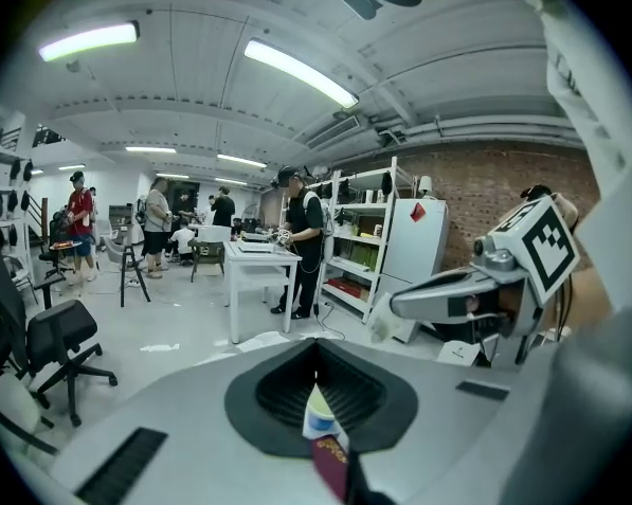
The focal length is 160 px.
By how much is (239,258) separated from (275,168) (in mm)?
4264

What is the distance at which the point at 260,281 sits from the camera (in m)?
1.265

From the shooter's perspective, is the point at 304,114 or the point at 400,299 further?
the point at 304,114

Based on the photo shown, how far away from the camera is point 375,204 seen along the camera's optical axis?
1.789 meters

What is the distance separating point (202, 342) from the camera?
42.89 inches

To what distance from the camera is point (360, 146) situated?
237.2 centimetres

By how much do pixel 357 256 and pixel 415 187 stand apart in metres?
1.275

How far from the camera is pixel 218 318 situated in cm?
148.5

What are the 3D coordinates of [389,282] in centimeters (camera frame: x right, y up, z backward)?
(81.2, -32.5, -167.0)

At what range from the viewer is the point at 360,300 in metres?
2.135

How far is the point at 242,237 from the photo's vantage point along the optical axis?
1.371m

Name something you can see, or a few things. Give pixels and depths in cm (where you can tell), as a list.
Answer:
- cup [320,416]
- white table [258,257]: 118.2 cm

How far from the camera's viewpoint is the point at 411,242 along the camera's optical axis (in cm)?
147.8

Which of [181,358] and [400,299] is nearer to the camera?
[400,299]

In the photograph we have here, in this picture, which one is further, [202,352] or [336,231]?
[336,231]

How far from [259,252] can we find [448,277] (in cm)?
132.5

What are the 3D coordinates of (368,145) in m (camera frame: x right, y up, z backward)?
(0.862, 1.740, -2.274)

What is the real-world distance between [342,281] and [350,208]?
3.851 ft
